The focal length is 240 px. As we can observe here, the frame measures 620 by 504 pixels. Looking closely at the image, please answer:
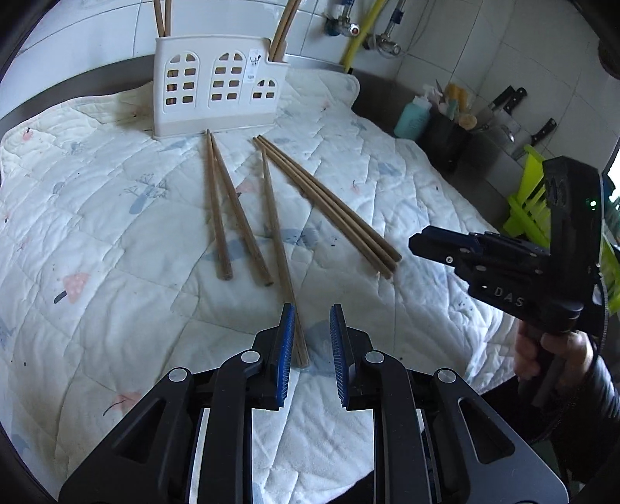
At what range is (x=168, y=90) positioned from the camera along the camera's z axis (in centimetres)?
20.6

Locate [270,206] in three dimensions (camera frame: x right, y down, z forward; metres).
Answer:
(-0.037, -0.039, 0.207)

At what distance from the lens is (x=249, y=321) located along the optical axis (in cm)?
14.1

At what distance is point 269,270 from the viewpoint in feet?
0.552

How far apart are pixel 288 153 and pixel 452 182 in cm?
35.7

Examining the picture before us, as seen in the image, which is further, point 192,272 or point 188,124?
point 188,124

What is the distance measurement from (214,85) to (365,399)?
342 millimetres

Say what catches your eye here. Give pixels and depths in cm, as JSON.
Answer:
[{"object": "quilt", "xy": [116, 240], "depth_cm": 14.2}, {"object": "holder", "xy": [217, 89], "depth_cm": 24.2}]

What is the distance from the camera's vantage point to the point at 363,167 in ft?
1.028

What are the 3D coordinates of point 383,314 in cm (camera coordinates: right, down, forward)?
(5.3, 4.8, 17.0)

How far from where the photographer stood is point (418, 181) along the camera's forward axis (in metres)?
0.339

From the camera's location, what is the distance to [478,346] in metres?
0.173

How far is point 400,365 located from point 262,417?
8.3cm

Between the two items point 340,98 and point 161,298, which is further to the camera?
point 340,98

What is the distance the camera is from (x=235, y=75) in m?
0.238

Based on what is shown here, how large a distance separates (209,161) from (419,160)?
14.46 inches

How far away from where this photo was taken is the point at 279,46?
22.7cm

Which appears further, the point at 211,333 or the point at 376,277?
the point at 376,277
